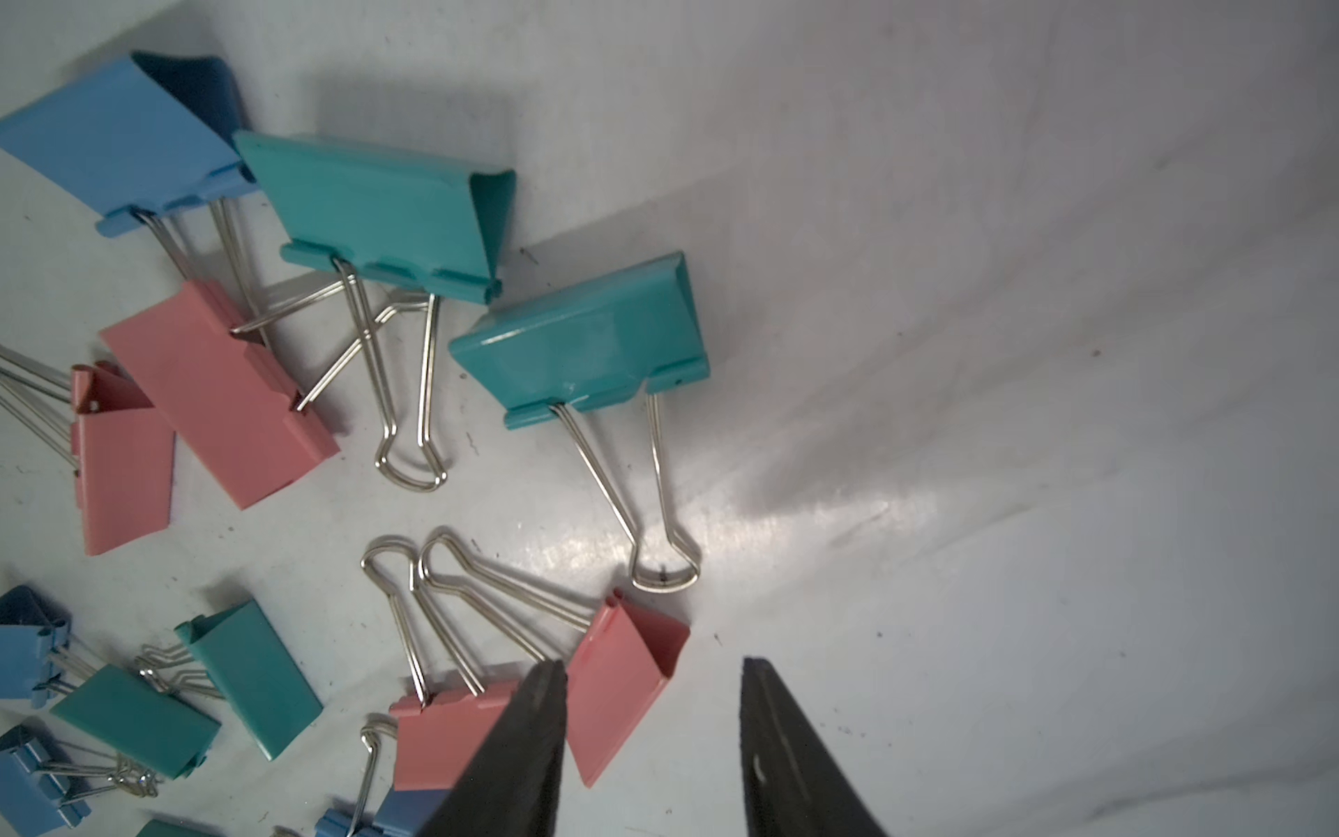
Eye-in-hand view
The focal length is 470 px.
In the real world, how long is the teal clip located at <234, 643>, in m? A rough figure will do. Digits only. 0.05
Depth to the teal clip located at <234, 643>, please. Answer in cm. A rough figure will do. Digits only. 16
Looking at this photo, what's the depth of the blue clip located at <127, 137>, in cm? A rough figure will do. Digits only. 10
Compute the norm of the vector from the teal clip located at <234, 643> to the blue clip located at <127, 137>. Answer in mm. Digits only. 142
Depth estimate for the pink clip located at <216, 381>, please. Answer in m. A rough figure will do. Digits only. 0.12
